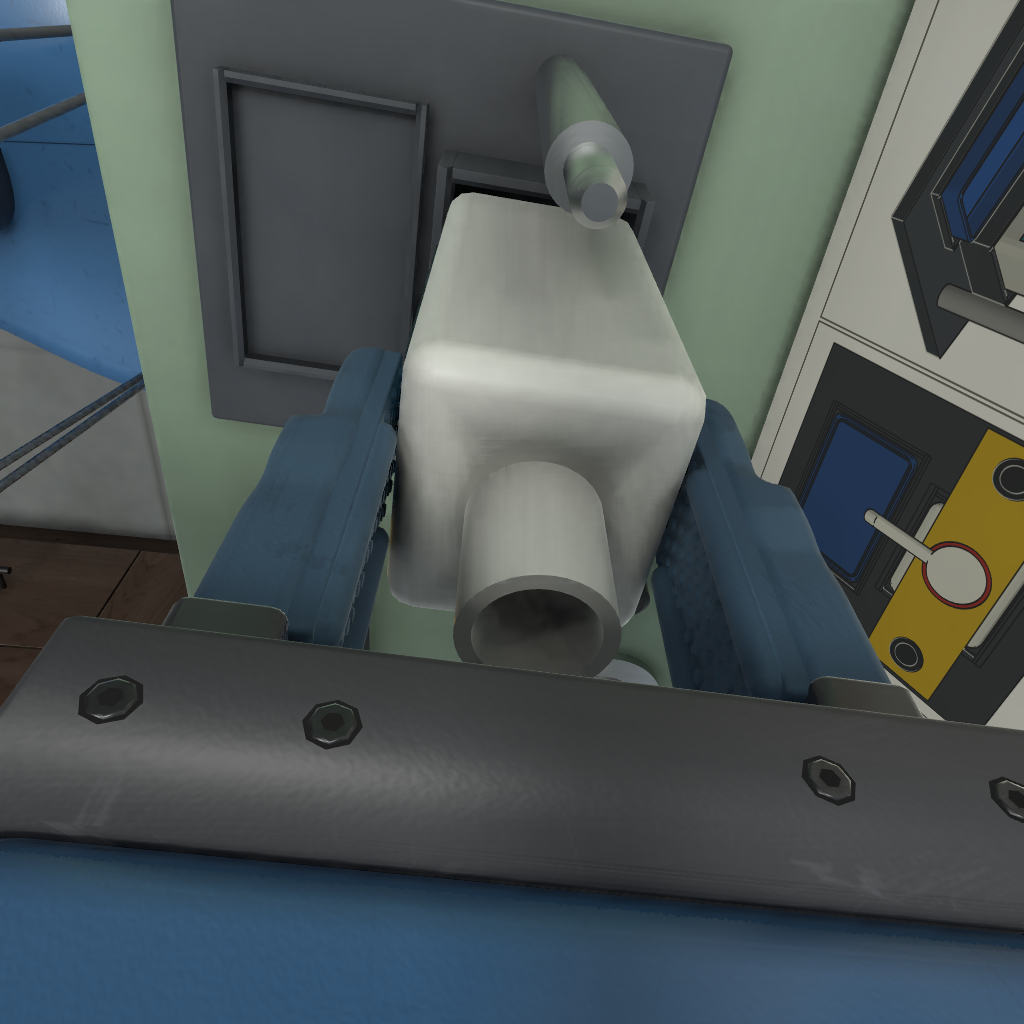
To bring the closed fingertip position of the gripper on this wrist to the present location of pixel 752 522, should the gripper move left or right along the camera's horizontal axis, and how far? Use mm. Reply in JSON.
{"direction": "right", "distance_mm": 33}

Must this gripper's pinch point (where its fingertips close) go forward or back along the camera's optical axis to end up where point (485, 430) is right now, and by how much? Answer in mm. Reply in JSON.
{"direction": "back", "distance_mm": 36}

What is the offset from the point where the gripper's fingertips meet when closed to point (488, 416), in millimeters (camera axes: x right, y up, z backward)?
(-8, -1, 38)

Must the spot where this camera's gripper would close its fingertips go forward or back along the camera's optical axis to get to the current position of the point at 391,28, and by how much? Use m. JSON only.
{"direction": "forward", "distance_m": 0.042}

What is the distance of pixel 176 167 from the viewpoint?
226mm

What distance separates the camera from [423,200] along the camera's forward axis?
0.220 metres

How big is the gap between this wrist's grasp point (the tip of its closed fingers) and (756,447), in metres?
0.154

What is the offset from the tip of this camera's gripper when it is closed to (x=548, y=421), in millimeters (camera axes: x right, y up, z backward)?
(2, -2, 37)

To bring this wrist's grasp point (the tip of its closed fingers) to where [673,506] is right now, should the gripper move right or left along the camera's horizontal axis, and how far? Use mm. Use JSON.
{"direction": "right", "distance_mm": 27}

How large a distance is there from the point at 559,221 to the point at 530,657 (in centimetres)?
11.5

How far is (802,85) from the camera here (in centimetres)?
21.1

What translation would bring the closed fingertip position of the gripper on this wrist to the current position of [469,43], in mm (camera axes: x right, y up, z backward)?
(-16, 109, -43)

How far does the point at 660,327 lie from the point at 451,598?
0.207 feet

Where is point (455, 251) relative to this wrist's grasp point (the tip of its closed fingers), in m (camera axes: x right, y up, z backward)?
(-0.016, 0.037, 0.003)

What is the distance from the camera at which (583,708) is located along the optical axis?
0.066 metres

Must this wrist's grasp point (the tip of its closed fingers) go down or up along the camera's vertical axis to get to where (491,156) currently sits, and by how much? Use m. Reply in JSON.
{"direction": "up", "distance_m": 0.087}

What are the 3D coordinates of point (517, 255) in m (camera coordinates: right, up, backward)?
(0.001, 0.054, -0.152)

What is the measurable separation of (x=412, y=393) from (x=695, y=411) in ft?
0.147

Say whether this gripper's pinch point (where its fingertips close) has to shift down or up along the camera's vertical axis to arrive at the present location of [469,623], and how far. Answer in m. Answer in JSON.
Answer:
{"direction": "down", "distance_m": 0.032}

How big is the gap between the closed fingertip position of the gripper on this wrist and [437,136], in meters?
0.111
